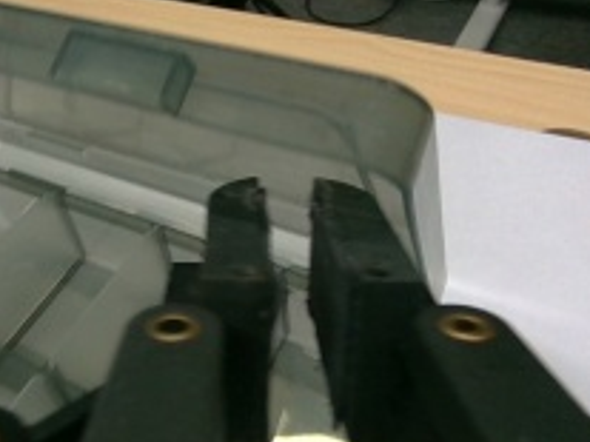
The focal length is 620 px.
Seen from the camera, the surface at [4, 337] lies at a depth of 228 mm.
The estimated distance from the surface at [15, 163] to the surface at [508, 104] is 268 mm.
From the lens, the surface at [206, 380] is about 61 mm away.
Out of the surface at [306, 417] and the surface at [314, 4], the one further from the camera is the surface at [314, 4].
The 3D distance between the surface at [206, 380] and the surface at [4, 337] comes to 199 mm.
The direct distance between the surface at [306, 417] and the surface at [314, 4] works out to 1629 mm.
